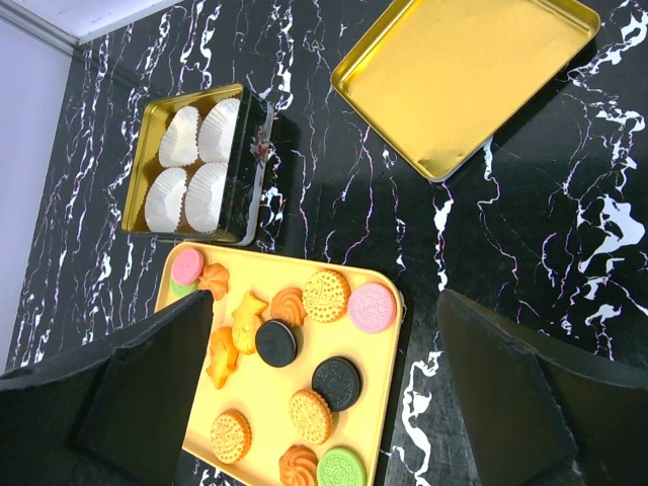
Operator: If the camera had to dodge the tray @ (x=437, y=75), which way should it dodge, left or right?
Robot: left
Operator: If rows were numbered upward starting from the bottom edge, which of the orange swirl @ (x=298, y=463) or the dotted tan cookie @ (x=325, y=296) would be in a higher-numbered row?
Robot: the dotted tan cookie
